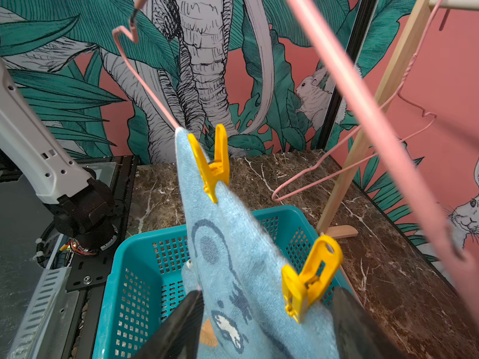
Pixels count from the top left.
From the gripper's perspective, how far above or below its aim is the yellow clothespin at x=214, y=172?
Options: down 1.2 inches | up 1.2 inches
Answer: up 1.2 inches
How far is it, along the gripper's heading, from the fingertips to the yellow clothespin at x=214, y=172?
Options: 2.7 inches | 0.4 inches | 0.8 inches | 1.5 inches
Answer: 2.7 inches
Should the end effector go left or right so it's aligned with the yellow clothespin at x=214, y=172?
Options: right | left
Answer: left
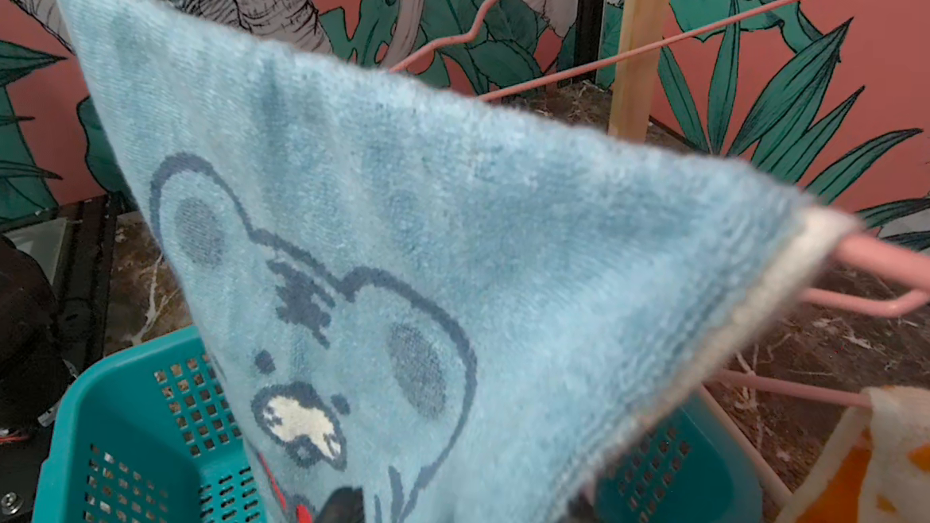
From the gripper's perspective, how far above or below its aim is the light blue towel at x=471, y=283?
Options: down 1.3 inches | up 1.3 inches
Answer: up 1.3 inches
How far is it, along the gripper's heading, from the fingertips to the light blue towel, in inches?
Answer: 0.7 inches
